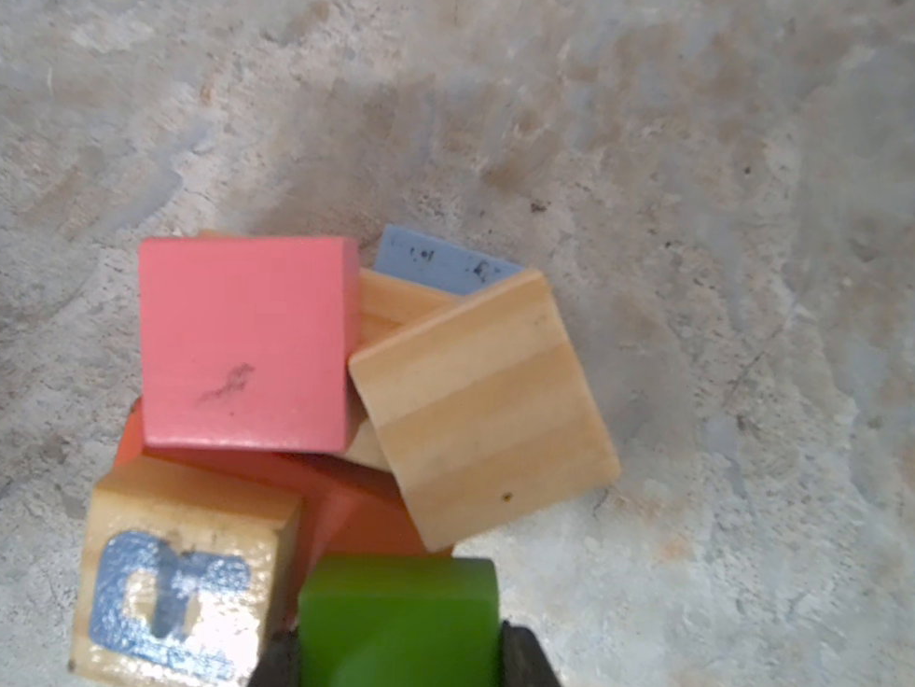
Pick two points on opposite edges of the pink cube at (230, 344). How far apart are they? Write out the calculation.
Physical span: about 3.2 cm
Endpoints: (141, 344), (356, 344)
Span in the image = 356 - 141 = 215 px
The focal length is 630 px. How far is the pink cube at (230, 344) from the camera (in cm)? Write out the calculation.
Depth = focal length * physical span / span in the image = 630 * 3.2 / 215 = 9.4 cm
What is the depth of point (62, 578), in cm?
14.6
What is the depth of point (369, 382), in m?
0.090
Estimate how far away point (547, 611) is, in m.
0.136
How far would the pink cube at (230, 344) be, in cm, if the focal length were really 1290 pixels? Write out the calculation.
Depth = focal length * physical span / span in the image = 1290 * 3.2 / 215 = 19.2 cm
